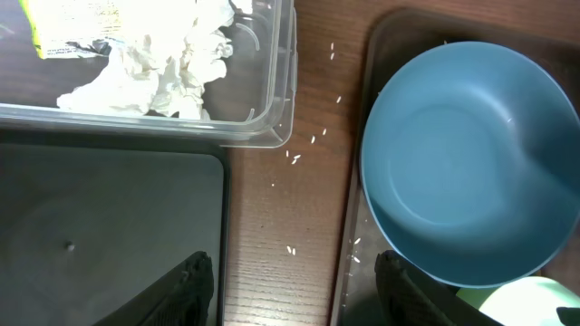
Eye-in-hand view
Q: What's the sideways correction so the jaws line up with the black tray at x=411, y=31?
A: right: 11.8 cm
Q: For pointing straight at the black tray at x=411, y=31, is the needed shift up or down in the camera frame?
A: up
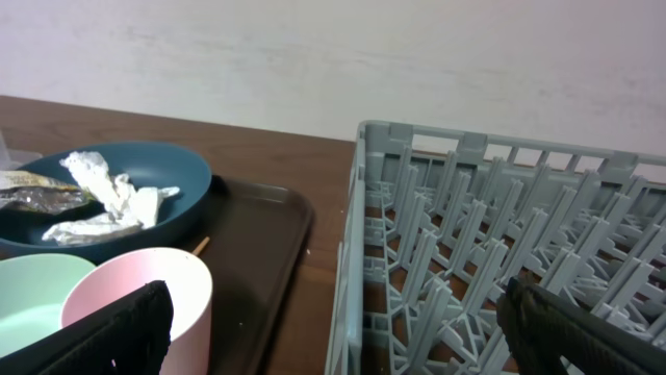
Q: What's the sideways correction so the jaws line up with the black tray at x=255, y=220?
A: left: 8.8 cm
